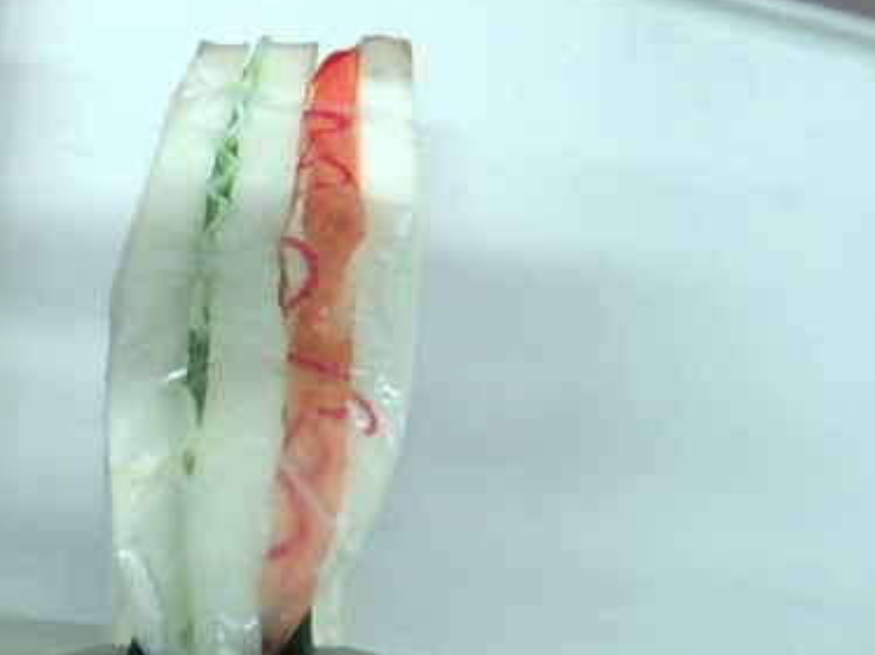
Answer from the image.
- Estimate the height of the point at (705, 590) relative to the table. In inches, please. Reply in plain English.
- It's 0.0 inches up.
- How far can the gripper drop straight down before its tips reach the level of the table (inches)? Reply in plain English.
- I'd estimate 5.4 inches.
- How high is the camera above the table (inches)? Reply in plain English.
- The camera is at 11.1 inches.
